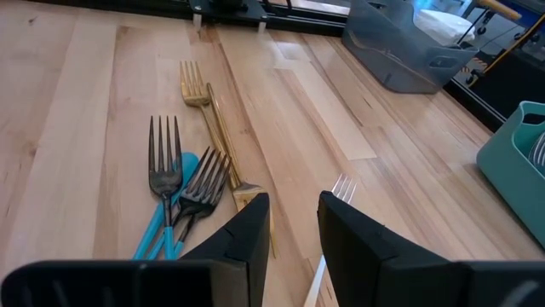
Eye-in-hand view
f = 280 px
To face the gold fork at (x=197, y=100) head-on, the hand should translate 9 centimetres left and 1 centimetre up.
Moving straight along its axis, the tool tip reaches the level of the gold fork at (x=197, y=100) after 20 centimetres.
